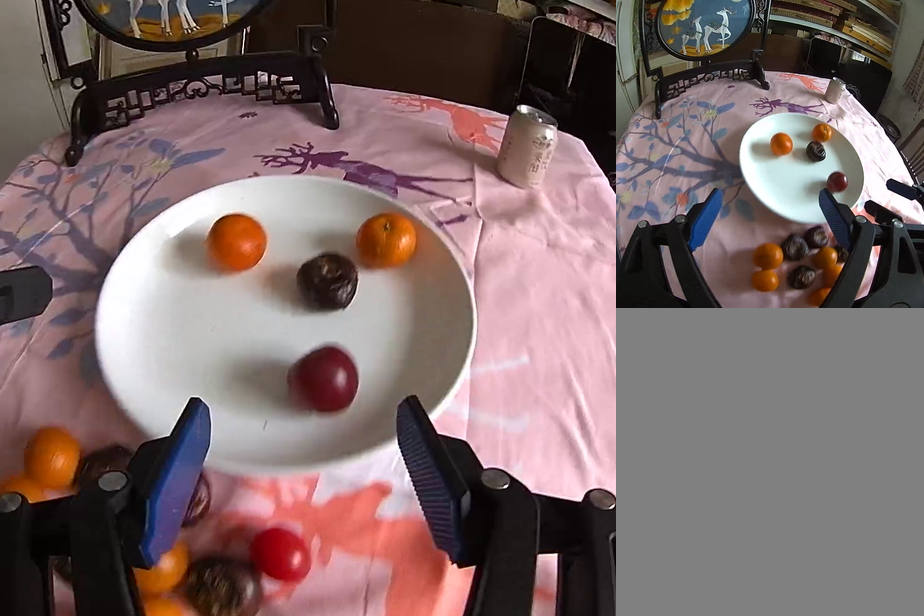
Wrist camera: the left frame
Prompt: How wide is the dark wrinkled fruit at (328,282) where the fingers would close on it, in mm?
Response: Looks like 42mm.

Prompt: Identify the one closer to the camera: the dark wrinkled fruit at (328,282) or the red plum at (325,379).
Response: The nearer one is the red plum.

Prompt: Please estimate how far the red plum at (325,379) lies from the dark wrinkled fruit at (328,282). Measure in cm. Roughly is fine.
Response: Around 8cm, point to point.

